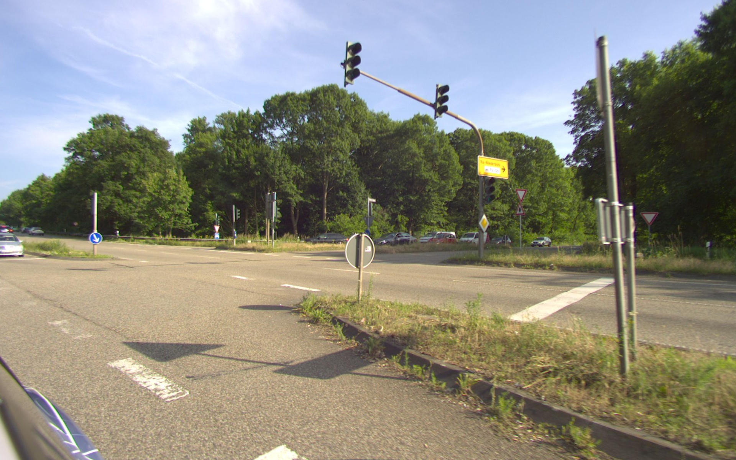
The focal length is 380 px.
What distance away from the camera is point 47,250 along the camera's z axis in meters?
25.8

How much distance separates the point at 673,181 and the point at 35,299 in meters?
36.0

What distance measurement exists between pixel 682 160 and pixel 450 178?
44.3m

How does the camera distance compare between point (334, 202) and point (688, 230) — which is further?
point (334, 202)

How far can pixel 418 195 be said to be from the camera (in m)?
63.3

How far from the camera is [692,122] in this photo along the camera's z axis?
2377cm

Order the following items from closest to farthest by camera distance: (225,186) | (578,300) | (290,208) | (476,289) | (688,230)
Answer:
(578,300) → (476,289) → (688,230) → (225,186) → (290,208)

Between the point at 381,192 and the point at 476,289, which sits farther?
the point at 381,192

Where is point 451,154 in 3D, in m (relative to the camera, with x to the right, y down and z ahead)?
(14.37, -11.60, 61.42)

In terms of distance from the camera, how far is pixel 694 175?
21.9 meters

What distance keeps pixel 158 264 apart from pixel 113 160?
63630 millimetres

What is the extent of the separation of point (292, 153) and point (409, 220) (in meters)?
22.2

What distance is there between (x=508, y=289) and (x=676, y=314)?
10.6 ft

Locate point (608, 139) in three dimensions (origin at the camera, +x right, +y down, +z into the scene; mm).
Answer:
(19945, -7021, 30923)

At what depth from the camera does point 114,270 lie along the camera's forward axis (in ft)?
47.3

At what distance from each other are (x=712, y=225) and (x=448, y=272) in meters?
22.9

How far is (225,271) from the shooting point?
13796mm

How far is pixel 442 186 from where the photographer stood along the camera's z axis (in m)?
63.0

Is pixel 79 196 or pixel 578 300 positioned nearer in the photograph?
pixel 578 300

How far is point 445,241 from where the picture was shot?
3018 cm

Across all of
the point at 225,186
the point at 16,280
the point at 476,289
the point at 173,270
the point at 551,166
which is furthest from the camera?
the point at 551,166

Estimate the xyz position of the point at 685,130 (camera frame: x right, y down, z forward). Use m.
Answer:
(19.07, -5.63, 22.53)

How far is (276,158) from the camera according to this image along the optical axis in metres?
54.3
